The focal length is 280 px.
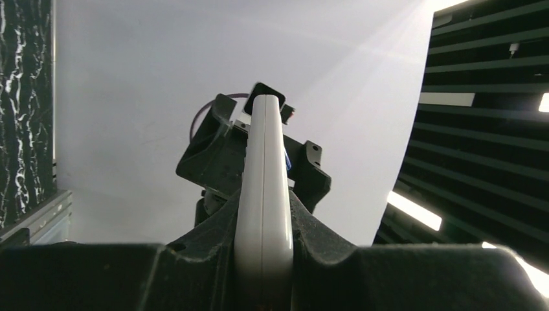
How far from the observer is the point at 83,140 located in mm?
701

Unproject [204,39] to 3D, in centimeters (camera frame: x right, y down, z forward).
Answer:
(-16.5, -30.1, 70.5)

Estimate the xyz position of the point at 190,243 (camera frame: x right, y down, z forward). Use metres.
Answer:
(-0.021, 0.023, 0.075)

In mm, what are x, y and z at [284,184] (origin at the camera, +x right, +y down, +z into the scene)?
(5, 9, 96)

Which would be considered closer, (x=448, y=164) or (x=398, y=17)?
(x=398, y=17)

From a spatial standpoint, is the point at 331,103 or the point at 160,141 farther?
the point at 331,103

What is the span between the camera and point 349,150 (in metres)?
0.846

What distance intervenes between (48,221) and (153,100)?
1.209 feet

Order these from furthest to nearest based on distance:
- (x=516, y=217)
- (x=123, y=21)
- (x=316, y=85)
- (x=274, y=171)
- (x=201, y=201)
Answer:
(x=516, y=217)
(x=316, y=85)
(x=123, y=21)
(x=201, y=201)
(x=274, y=171)

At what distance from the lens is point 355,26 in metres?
0.769

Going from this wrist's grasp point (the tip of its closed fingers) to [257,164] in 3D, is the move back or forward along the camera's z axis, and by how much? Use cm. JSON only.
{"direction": "back", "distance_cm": 4.7}

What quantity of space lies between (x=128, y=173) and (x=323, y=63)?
23.88 inches

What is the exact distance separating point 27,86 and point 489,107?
2.305 meters

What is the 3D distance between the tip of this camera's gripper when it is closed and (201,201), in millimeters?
291

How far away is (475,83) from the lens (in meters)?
1.935

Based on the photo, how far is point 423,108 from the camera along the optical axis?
7.614 feet

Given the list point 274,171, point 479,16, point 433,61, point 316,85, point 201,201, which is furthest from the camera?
point 433,61

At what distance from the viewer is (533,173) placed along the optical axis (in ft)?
4.963

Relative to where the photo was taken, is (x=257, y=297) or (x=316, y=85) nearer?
(x=257, y=297)

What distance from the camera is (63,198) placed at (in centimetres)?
69.6

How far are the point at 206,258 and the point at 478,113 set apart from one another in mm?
2309

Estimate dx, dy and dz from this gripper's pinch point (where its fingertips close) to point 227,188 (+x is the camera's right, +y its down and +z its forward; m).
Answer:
(-0.037, 0.011, 0.116)

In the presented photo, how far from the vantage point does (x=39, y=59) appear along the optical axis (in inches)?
21.33

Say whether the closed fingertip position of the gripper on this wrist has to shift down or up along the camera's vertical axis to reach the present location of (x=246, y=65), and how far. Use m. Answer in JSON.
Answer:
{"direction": "up", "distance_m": 0.262}

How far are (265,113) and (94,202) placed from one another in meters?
0.771

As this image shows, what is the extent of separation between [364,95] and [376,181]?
275 millimetres

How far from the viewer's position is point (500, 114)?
171.4 centimetres
